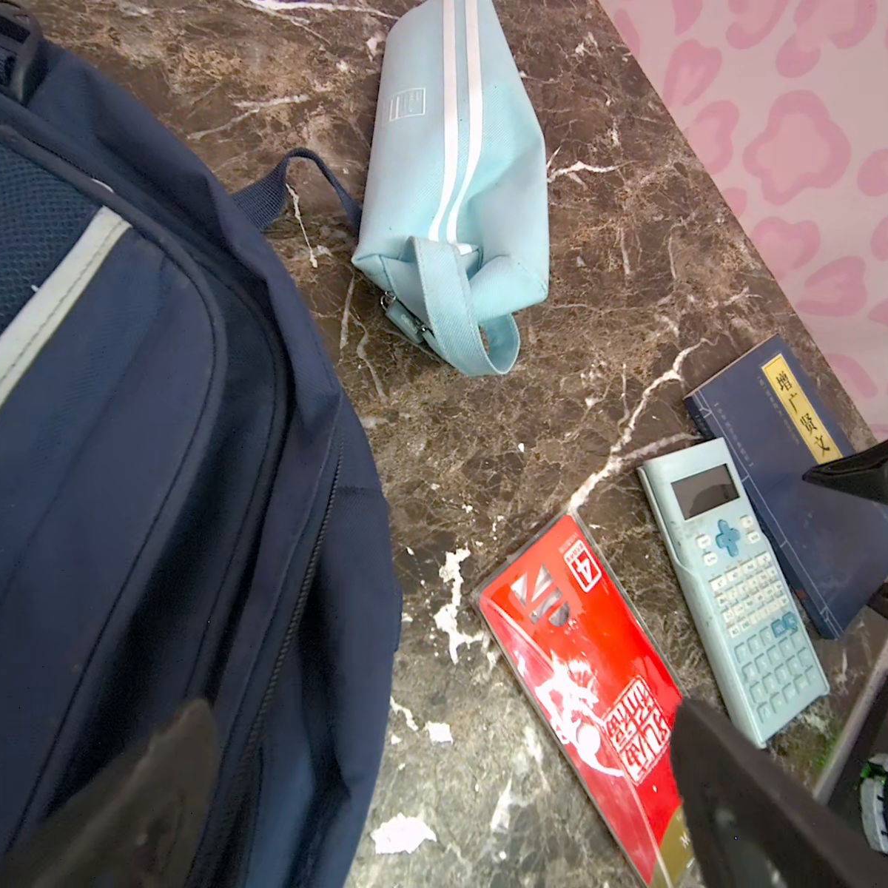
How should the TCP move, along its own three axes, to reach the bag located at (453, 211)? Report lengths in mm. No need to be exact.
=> right: 12, then up: 72, then forward: 230
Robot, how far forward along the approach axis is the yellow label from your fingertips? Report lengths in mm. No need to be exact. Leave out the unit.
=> 315
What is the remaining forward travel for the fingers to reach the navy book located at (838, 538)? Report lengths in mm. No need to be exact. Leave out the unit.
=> 237
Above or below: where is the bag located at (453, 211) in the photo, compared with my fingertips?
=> above
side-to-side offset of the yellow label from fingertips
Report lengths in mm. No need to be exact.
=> right: 280
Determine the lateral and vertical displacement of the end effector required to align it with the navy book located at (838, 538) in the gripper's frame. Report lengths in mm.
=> right: 304, then down: 138
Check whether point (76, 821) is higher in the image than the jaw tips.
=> no
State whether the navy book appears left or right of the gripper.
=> right
